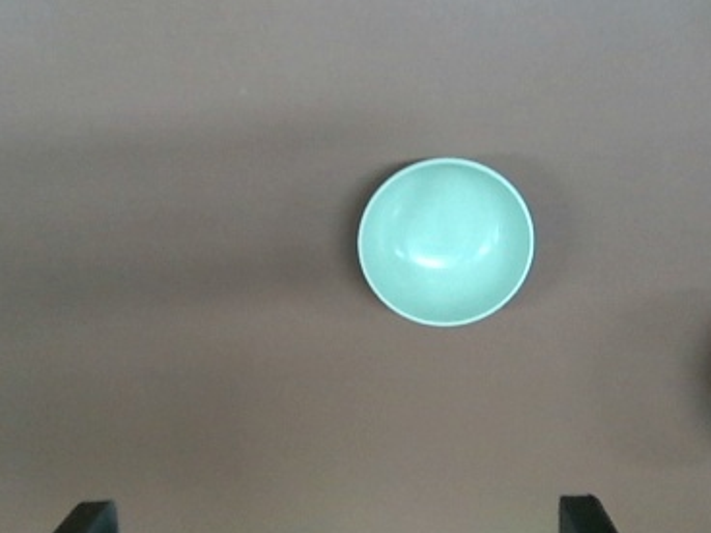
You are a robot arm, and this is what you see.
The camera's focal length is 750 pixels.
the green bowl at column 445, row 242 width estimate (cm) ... 13.9
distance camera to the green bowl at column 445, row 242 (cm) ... 62.4
